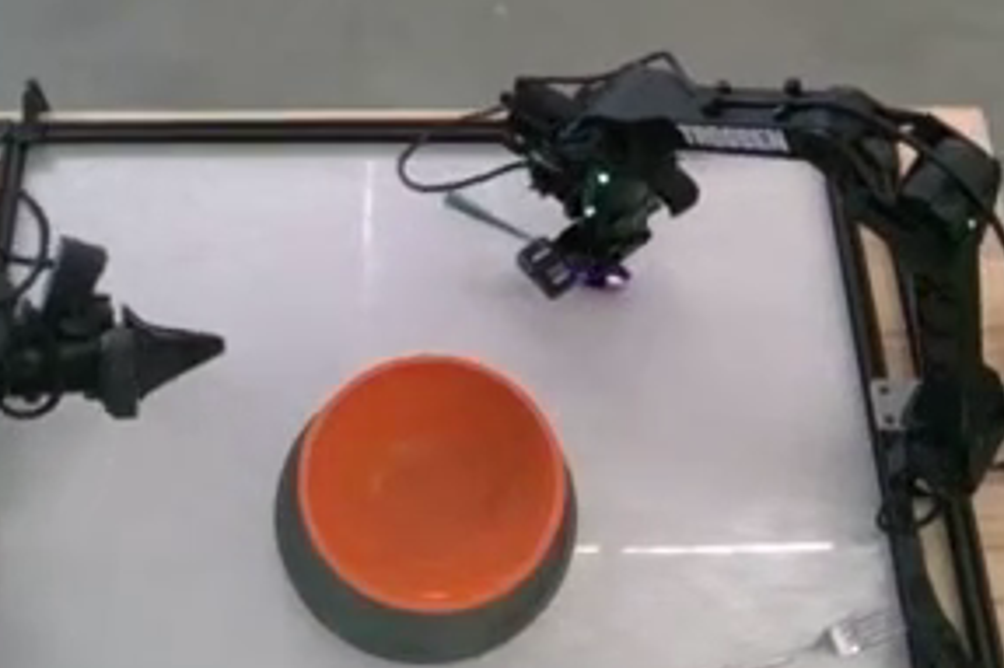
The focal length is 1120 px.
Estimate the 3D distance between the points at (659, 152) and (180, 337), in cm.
39.6
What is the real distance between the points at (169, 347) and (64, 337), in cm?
7.6
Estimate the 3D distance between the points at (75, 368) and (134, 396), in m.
0.073
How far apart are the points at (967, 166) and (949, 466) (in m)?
0.304
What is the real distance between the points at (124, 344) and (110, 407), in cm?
4.3
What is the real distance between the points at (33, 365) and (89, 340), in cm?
4.1
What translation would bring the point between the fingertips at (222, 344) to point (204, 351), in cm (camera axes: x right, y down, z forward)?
-1.1, 0.5, -1.3
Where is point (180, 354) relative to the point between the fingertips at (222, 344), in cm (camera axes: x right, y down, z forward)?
-2.7, 0.6, -2.5
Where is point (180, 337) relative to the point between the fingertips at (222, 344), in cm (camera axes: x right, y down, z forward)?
-2.7, -0.7, -2.7
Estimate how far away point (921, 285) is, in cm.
80.6
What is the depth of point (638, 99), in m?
0.877
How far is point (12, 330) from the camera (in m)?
0.771
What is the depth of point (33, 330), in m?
0.769
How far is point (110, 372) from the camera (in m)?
0.725
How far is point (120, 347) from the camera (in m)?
0.724
